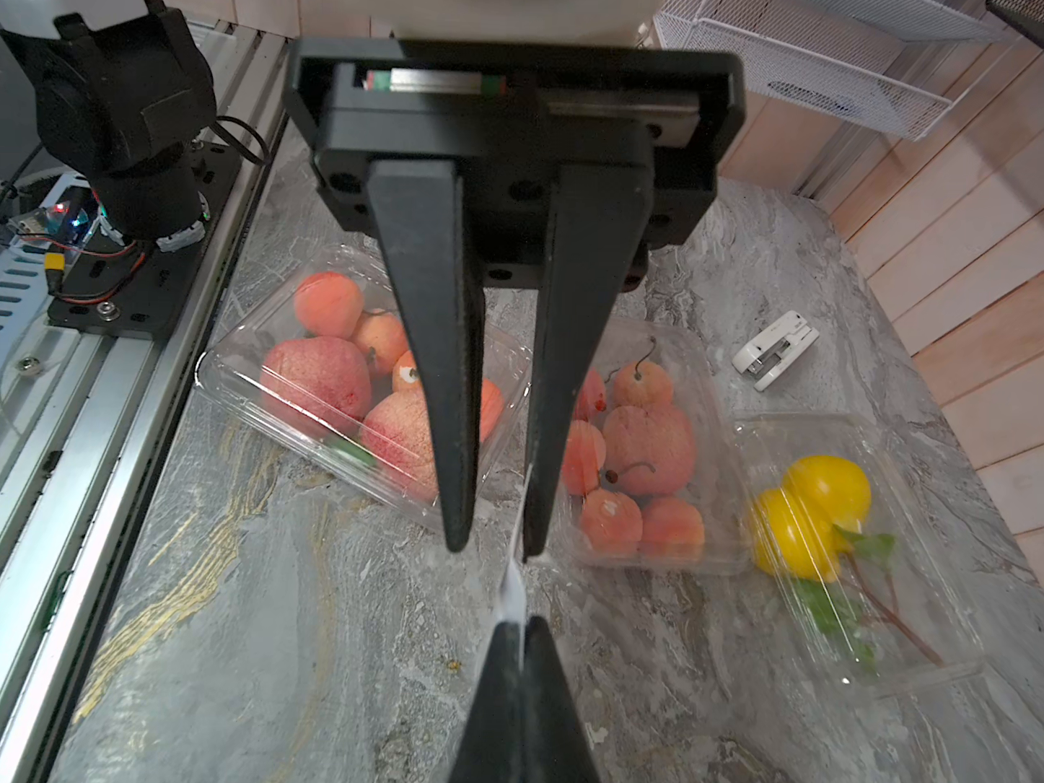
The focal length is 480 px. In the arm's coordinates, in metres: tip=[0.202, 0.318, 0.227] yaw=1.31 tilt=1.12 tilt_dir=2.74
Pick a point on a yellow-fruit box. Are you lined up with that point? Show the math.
Yellow-fruit box: at (827, 522)
Where the gripper would land if lowered vertically: (419, 718)
Gap right in the picture ≈ 0.260 m
Gap up in the picture ≈ 0.107 m
Picture right, in the arm's axes = (cos(yaw), sin(yaw)) = (cos(1.31), sin(1.31)) = (0.258, 0.966)
Picture up, in the arm's axes = (-sin(yaw), cos(yaw)) = (-0.966, 0.258)
Move = gap right × picture right + gap up × picture up = 0.260 × (0.258, 0.966) + 0.107 × (-0.966, 0.258) = (-0.036, 0.279) m
Goal = tip + move = (0.202, 0.318) + (-0.036, 0.279) = (0.166, 0.597) m
Distance to move = √((-0.036)² + 0.279²) = 0.281 m
Lined up (within 0.02 m)? 0.281 ≥ 0.02, so no
